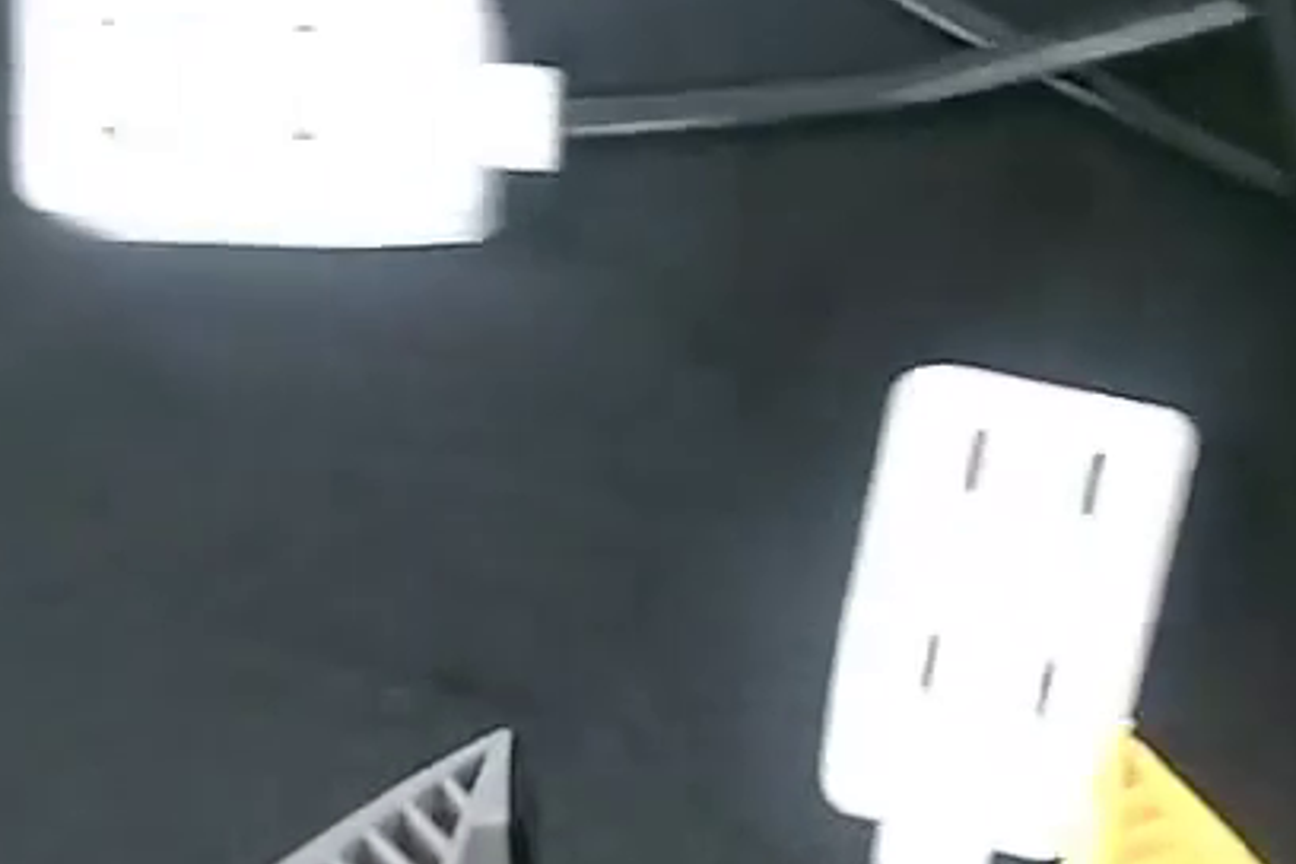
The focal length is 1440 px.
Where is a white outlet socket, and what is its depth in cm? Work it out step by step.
Location: (1008, 621)
Endpoints: (844, 607), (1142, 671)
Size in the image = √((1142 − 844)² + (671 − 607)²) = 305 px
True size ≈ 3.1 cm
Distance from the camera = focal length × true size ÷ size in the image = 1440 × 3.1 ÷ 305 = 14.6 cm
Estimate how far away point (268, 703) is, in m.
0.185
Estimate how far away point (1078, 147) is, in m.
0.164
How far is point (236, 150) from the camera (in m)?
0.162
